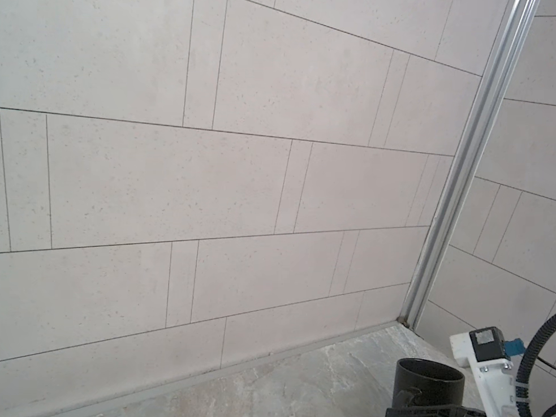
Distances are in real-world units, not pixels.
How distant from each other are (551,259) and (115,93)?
0.707 metres

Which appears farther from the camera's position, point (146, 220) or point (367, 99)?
point (367, 99)

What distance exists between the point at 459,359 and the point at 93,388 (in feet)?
1.460

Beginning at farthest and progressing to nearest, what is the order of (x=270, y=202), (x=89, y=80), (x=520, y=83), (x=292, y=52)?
1. (x=520, y=83)
2. (x=270, y=202)
3. (x=292, y=52)
4. (x=89, y=80)

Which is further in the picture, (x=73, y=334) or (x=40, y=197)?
(x=73, y=334)

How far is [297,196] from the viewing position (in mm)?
574

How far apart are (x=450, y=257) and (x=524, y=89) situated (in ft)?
1.008

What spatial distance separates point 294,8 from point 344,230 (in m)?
0.329

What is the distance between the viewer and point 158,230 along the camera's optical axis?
1.510 ft

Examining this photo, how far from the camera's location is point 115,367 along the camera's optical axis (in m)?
0.477

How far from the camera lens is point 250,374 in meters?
0.557

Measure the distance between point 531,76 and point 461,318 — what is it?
1.403 ft

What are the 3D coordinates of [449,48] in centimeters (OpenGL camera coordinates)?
(27.2, 23.3, -65.9)

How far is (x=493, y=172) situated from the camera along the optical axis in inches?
29.16

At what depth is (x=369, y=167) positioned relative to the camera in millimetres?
643

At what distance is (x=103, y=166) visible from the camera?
1.317 ft

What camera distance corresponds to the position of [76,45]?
357 mm

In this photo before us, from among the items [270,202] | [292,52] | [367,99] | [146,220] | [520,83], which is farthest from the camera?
[520,83]

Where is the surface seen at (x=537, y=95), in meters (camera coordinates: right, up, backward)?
(0.435, 0.171, -0.694)

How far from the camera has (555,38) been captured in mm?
679

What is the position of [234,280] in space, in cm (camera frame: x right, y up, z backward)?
(-6.7, -10.3, -55.3)

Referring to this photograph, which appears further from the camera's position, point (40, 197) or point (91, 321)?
point (91, 321)

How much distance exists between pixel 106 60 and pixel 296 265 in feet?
1.265
